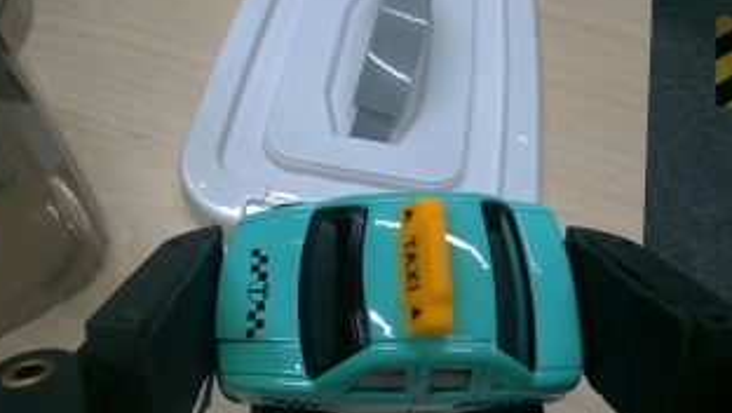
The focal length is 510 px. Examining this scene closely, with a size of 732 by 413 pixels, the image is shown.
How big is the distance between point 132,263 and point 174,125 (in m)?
0.08

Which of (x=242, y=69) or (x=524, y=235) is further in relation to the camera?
(x=242, y=69)

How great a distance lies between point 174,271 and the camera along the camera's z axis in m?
0.08

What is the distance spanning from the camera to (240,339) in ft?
0.27

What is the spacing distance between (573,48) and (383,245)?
28.1cm

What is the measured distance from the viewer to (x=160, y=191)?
0.778ft

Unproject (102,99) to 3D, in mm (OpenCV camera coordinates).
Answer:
(-138, -56, 263)

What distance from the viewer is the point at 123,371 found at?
6.2 centimetres

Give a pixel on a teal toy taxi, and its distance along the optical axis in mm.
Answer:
(397,301), 77 mm

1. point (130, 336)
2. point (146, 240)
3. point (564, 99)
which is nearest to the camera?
point (130, 336)

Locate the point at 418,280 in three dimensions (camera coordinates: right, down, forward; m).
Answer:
(0.008, 0.011, 0.074)

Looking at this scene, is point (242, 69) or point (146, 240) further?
point (242, 69)

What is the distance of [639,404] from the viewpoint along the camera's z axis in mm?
73

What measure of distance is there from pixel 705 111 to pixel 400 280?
1.35 meters

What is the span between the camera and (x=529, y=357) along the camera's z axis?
0.261 ft

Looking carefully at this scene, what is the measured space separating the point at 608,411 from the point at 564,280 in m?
0.15

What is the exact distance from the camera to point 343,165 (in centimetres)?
24.0

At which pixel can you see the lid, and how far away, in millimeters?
[381, 73], 242 millimeters

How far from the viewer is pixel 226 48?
27.4 centimetres
